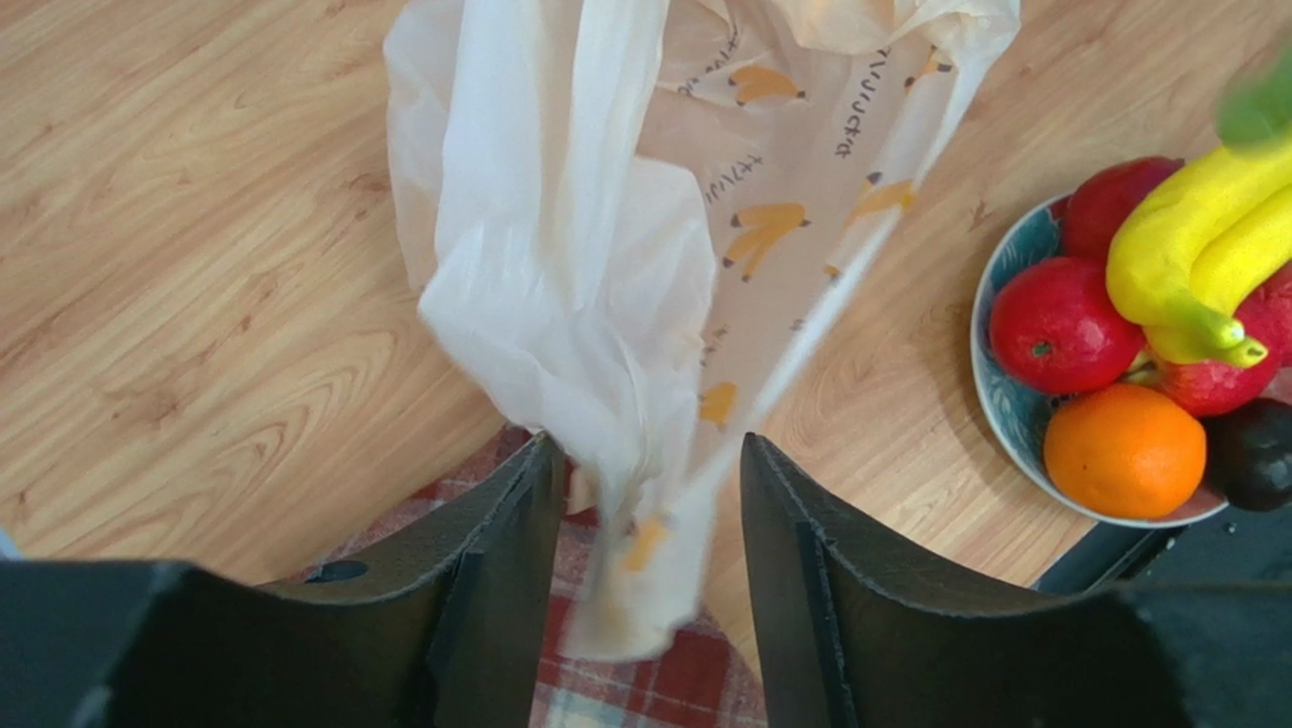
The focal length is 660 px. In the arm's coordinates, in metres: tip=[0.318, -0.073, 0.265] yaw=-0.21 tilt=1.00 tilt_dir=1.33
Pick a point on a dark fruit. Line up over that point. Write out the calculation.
Dark fruit: at (1248, 433)
Spot straight below the gripper: (637, 451)
Offset right in the image ≈ 0.344 m
Offset up in the image ≈ 0.013 m
Image right, in the arm's axes = (cos(yaw), sin(yaw)) = (cos(-0.21), sin(-0.21)) = (0.978, -0.208)
Image up, in the arm's axes = (-sin(yaw), cos(yaw)) = (0.208, 0.978)
Move = offset right × image right + offset up × image up = 0.344 × (0.978, -0.208) + 0.013 × (0.208, 0.978) = (0.339, -0.059) m
New position = tip + move = (0.318, -0.073) + (0.339, -0.059) = (0.657, -0.132) m
Length of the move = √(0.339² + (-0.059)²) = 0.344 m
Lined up to begin with (within 0.02 m)? 0.344 ≥ 0.02, so no
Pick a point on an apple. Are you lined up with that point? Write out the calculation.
Apple: at (1209, 387)
Spot straight below the gripper: (637, 451)
Offset right in the image ≈ 0.312 m
Offset up in the image ≈ 0.038 m
Image right, in the arm's axes = (cos(yaw), sin(yaw)) = (cos(-0.21), sin(-0.21)) = (0.978, -0.208)
Image up, in the arm's axes = (-sin(yaw), cos(yaw)) = (0.208, 0.978)
Move = offset right × image right + offset up × image up = 0.312 × (0.978, -0.208) + 0.038 × (0.208, 0.978) = (0.313, -0.028) m
New position = tip + move = (0.318, -0.073) + (0.313, -0.028) = (0.631, -0.101) m
Length of the move = √(0.313² + (-0.028)²) = 0.314 m
Lined up (within 0.02 m)? 0.314 ≥ 0.02, so no
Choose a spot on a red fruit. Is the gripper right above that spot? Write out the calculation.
Red fruit: at (1065, 342)
Spot straight below the gripper: (637, 451)
Offset right in the image ≈ 0.228 m
Offset up in the image ≈ 0.060 m
Image right, in the arm's axes = (cos(yaw), sin(yaw)) = (cos(-0.21), sin(-0.21)) = (0.978, -0.208)
Image up, in the arm's axes = (-sin(yaw), cos(yaw)) = (0.208, 0.978)
Move = offset right × image right + offset up × image up = 0.228 × (0.978, -0.208) + 0.060 × (0.208, 0.978) = (0.235, 0.011) m
New position = tip + move = (0.318, -0.073) + (0.235, 0.011) = (0.553, -0.062) m
Length of the move = √(0.235² + 0.011²) = 0.235 m
Lined up (within 0.02 m)? 0.235 ≥ 0.02, so no
